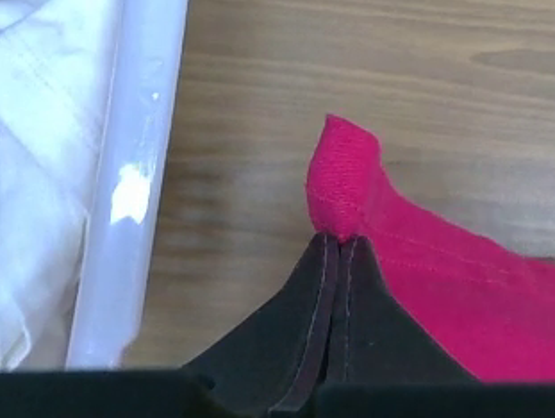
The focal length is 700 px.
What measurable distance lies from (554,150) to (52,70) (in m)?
0.201

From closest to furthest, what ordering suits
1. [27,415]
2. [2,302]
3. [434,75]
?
[27,415]
[2,302]
[434,75]

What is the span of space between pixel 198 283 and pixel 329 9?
0.127m

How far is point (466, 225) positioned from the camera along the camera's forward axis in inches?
11.59

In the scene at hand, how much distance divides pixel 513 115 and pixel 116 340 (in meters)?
0.187

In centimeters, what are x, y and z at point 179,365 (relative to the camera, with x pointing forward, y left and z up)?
(30.4, 4.0, -6.5)

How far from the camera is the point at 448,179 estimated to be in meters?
0.294

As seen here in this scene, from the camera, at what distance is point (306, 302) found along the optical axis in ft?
0.342

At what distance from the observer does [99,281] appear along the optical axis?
0.648 ft

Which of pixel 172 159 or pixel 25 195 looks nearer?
pixel 25 195

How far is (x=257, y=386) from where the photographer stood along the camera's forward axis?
0.074 meters

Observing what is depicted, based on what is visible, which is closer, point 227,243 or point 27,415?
point 27,415

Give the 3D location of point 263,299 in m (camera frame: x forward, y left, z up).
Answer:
(0.301, 0.005, -0.038)

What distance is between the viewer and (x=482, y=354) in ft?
0.870

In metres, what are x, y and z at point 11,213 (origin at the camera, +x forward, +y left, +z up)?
(0.231, 0.082, -0.001)

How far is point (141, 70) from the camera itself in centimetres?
19.1

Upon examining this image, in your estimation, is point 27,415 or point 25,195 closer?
point 27,415

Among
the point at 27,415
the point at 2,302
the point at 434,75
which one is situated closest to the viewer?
the point at 27,415

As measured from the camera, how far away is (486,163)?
0.292m

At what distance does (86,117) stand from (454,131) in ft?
0.497

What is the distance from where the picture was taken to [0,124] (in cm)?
23.4

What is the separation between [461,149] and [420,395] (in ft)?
0.891

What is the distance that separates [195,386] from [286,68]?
26.3 cm
